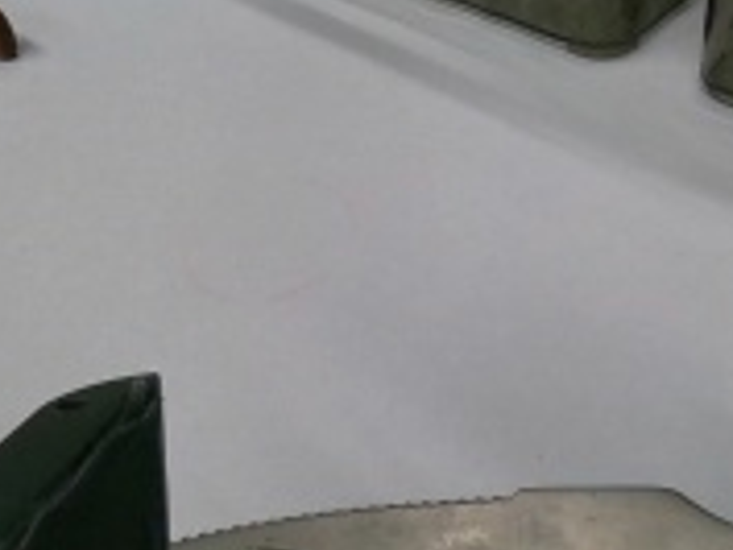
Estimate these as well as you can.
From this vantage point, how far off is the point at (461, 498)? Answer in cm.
14.9 centimeters.
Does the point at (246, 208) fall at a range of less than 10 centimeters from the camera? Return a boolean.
False
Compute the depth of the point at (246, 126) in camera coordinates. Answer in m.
0.234 meters.
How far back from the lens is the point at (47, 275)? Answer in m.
0.208 meters.
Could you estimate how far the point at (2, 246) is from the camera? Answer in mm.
218 millimeters.
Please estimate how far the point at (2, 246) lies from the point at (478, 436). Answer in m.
0.127 meters.
